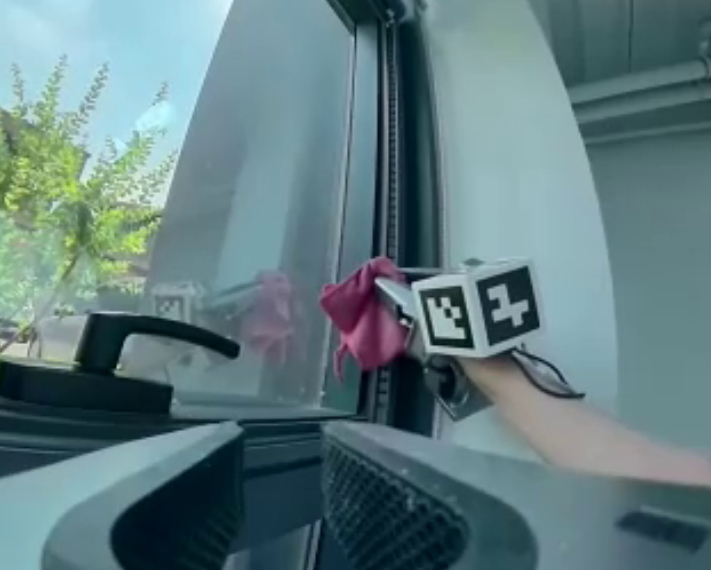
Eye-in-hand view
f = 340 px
Quick one: depth of point x=168, y=21?
A) 17.7 centimetres
B) 26.8 centimetres
Answer: B)
Quick one: depth of point x=245, y=90?
A) 99.2 centimetres
B) 38.2 centimetres
C) 61.5 centimetres
Answer: B)
Quick one: depth of point x=284, y=438?
A) 27.7 centimetres
B) 41.6 centimetres
Answer: A)
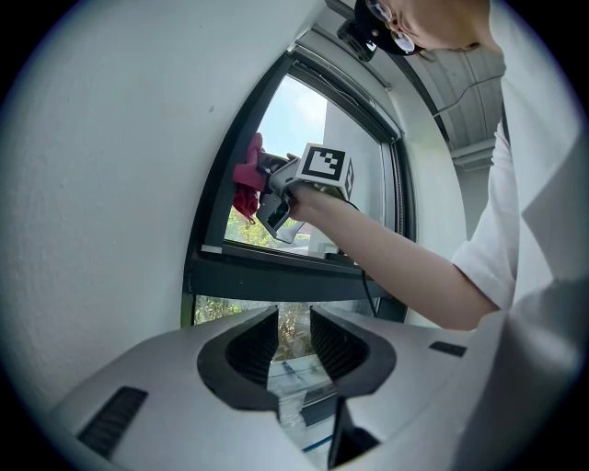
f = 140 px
Quick one: depth of point x=334, y=281?
A) 32.8 centimetres
B) 49.2 centimetres
Answer: A)
Quick one: depth of point x=268, y=222?
A) 10.6 centimetres
B) 20.7 centimetres
C) 78.5 centimetres
D) 40.3 centimetres
Answer: B)
Quick one: depth of point x=237, y=142?
A) 37.6 centimetres
B) 22.1 centimetres
Answer: B)
